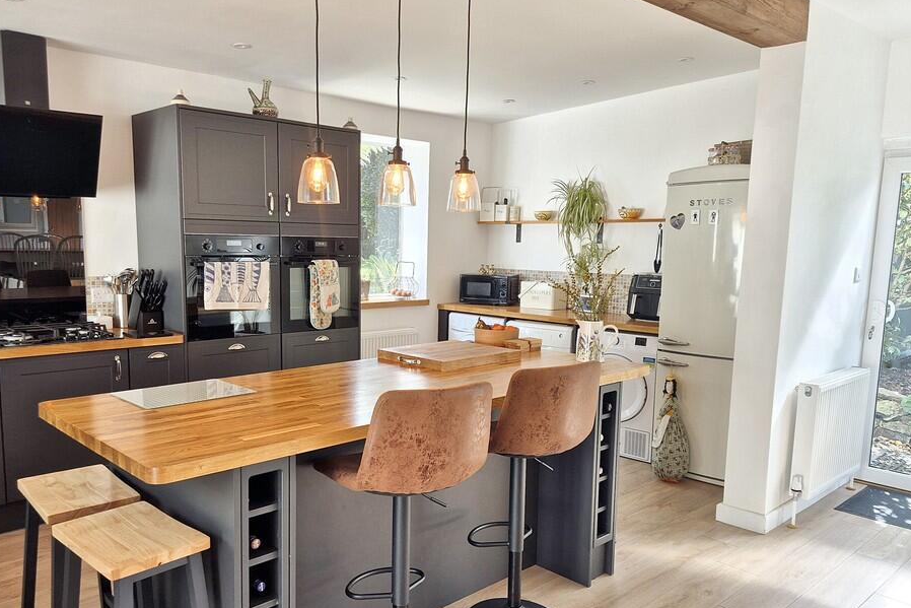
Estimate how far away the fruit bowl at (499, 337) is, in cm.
353.4
